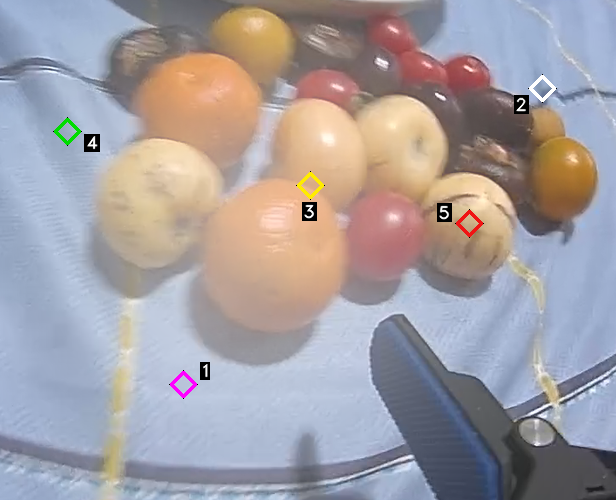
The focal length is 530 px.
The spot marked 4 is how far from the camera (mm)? Around 190 mm
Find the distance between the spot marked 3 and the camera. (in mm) Around 175 mm
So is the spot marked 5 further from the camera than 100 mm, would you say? Yes
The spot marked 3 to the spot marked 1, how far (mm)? Around 76 mm
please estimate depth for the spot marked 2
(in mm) Around 301 mm
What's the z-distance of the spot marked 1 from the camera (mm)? Around 152 mm
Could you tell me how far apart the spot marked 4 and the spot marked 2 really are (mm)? Around 278 mm
